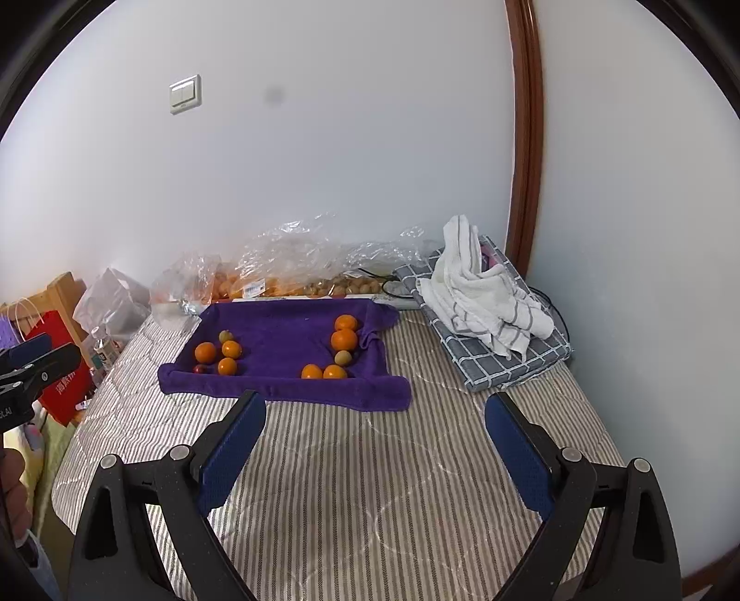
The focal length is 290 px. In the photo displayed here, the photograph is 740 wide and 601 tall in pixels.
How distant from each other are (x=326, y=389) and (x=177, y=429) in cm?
23.8

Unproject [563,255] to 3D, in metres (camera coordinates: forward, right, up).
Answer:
(0.507, 0.404, 0.126)

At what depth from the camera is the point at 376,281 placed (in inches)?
24.03

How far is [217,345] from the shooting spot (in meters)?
0.467

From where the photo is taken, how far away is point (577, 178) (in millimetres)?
410

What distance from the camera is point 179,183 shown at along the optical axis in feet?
1.717

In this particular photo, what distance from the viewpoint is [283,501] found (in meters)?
0.252

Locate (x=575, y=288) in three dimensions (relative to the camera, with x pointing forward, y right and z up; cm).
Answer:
(47.9, 41.1, 5.3)

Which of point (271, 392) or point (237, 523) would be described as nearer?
point (237, 523)

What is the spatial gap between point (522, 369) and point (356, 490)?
0.958ft

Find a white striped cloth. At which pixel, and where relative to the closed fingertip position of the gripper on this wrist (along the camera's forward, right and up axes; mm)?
(481, 296), offset (298, 166, 64)

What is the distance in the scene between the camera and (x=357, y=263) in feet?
1.831

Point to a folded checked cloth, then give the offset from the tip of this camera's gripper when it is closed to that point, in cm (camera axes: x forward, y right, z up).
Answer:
(504, 365), offset (26.5, 19.4, -4.2)

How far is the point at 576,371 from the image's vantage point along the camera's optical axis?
0.478m

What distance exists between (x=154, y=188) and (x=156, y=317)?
1.106 feet

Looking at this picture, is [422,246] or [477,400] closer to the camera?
[477,400]

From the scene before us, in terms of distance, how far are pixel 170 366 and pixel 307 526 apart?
0.323m

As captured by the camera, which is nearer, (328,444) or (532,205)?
(328,444)

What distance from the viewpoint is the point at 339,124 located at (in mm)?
507
